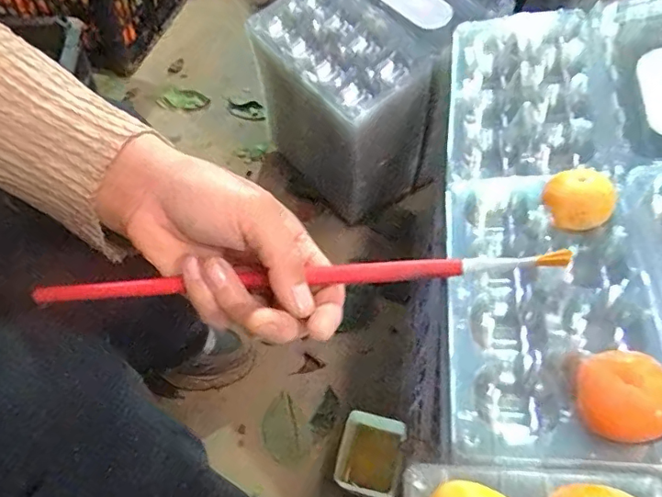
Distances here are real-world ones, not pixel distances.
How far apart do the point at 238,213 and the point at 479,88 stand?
46.5 cm

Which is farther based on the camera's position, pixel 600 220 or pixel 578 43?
pixel 578 43

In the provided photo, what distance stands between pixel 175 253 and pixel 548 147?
43.0 centimetres

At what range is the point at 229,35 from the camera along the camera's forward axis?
1.24 m

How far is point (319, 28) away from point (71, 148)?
59.2 centimetres

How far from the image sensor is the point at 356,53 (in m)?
0.77

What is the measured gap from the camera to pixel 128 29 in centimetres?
110.9

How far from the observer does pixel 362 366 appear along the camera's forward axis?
2.518ft

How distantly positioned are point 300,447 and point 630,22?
2.173ft

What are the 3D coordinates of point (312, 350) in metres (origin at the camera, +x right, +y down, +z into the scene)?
(-0.029, 0.154, 0.774)

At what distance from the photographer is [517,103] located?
1.918 feet

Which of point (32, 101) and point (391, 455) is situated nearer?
point (32, 101)

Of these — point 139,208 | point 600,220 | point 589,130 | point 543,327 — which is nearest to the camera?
point 139,208

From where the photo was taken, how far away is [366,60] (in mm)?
761

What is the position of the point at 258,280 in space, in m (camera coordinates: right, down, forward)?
(-0.039, 0.017, 0.273)

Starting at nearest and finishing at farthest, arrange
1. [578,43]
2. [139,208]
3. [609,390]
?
[139,208] < [609,390] < [578,43]

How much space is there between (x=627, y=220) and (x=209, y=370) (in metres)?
0.52

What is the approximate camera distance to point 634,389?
32.3 cm

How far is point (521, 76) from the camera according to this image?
0.61m

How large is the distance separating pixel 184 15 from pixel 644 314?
1.24 meters

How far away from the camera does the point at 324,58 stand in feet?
2.54

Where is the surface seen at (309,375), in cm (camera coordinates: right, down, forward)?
(-3.2, 18.7, 75.1)

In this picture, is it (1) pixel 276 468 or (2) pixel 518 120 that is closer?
(2) pixel 518 120
